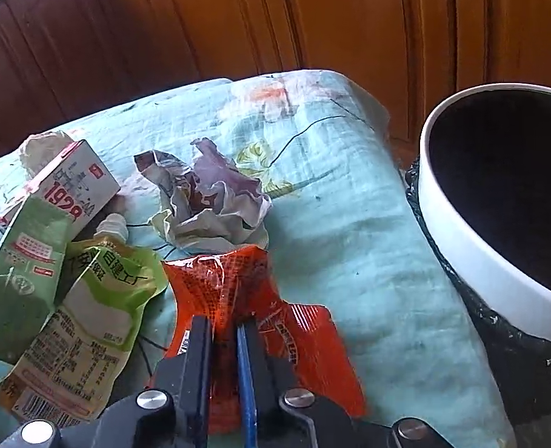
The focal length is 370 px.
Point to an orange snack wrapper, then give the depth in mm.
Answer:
(242, 293), 122 mm

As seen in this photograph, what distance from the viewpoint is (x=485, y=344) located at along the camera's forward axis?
145 millimetres

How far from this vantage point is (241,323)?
0.377ft

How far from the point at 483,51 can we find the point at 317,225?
562 millimetres

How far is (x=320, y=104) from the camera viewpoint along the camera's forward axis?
284 millimetres

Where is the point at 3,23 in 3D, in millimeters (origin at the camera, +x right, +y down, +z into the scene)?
(-943, -745, 935)

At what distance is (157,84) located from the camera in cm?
134.2

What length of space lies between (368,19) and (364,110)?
47.3 centimetres

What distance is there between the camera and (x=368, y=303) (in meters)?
0.156

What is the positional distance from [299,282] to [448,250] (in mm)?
73

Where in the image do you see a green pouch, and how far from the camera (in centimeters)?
[90,324], 15.8 centimeters

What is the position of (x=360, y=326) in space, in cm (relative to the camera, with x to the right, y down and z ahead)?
(3.6, 4.2, 15.0)

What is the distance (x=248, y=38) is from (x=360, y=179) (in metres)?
0.824

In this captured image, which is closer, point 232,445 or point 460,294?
point 232,445

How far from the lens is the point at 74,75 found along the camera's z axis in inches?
48.30

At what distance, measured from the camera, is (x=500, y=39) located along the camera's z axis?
0.488 meters

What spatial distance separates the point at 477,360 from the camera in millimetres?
130

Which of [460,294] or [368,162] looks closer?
[460,294]

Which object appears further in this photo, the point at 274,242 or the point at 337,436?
the point at 274,242

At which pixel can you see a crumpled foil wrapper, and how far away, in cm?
(211, 196), 18.4 cm
